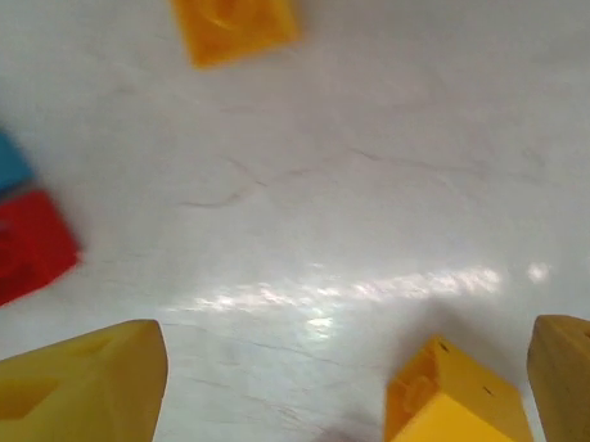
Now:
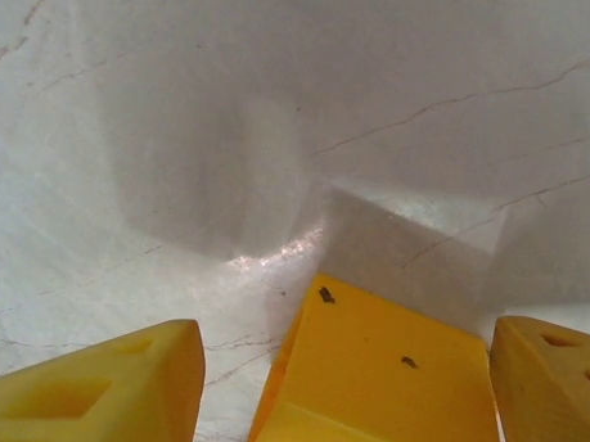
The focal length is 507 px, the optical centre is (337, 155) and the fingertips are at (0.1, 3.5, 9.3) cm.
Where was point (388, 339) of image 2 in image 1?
[478, 377]
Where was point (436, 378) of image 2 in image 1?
[500, 402]
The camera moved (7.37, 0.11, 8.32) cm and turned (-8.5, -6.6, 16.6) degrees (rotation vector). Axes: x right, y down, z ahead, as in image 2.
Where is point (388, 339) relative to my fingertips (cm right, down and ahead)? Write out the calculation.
In image 1: (478, 377)
Lens distortion: small
Corrected for the turn = (478, 377) rotated by (8.5, 6.6, -16.6) degrees = (582, 244)
Shift in x = 582 - 388 = 194 px
Pixels from centre = 582 - 337 = 245 px
Depth = (focal length · move right - pixels from centre · move ahead) / shift = (507 · 7.37 - 245 · 8.32) / 194 = (3736.59 - 2038.4) / 194 = 1698.19 / 194 = 8.8 cm
Right of the camera = (x - centre x) · depth / focal length = (388 - 337) · 8.8 / 507 = 0.9 cm
Down from the camera = (y - centre y) · depth / focal length = (339 - 155) · 8.8 / 507 = 3.2 cm
From the fingertips = (right, down, depth) - fingertips = (0.9, 3.2, 8.8) - (0.1, 3.5, 9.3) = (0.8, -0.3, -0.5) cm
If I closed now, would that point be between the fingertips? yes
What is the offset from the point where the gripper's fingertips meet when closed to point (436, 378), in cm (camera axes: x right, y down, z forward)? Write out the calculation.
In image 1: (500, 402)
Lens distortion: small
Corrected for the turn = (500, 402) rotated by (8.5, 6.6, -16.6) degrees = (610, 262)
Shift in x = 610 - 436 = 174 px
Pixels from centre = 610 - 337 = 273 px
Depth = (focal length · move right - pixels from centre · move ahead) / shift = (507 · 7.37 - 273 · 8.32) / 174 = (3736.59 - 2271.36) / 174 = 1465.23 / 174 = 8.4 cm
Right of the camera = (x - centre x) · depth / focal length = (436 - 337) · 8.4 / 507 = 1.6 cm
Down from the camera = (y - centre y) · depth / focal length = (378 - 155) · 8.4 / 507 = 3.7 cm
From the fingertips = (right, down, depth) - fingertips = (1.6, 3.7, 8.4) - (0.1, 3.5, 9.3) = (1.5, 0.2, -0.9) cm
If I closed now, would that point be between the fingertips? yes
